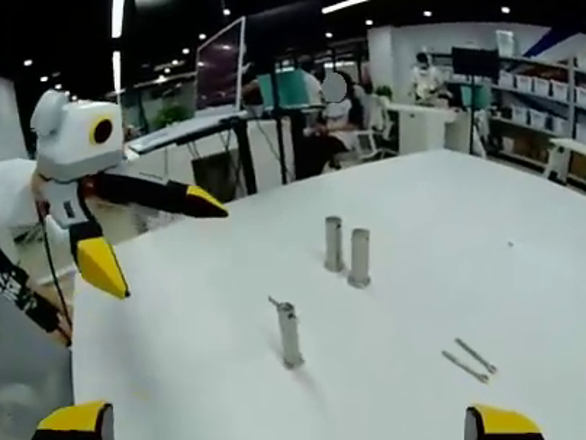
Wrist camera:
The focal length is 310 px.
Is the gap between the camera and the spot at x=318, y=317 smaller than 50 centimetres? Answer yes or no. Yes.
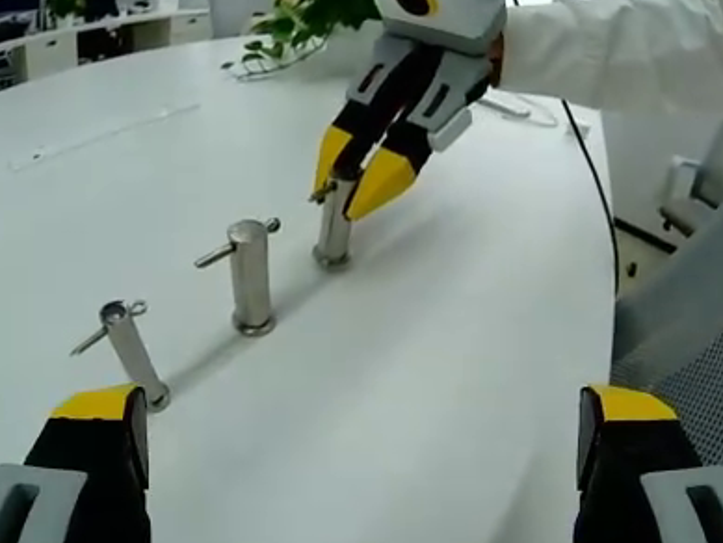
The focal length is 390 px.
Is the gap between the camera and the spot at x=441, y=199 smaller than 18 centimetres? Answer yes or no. No.
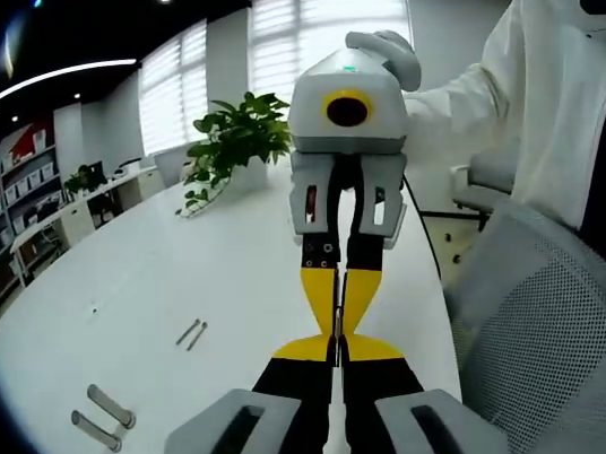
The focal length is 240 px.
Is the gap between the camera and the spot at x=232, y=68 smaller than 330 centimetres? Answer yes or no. Yes.
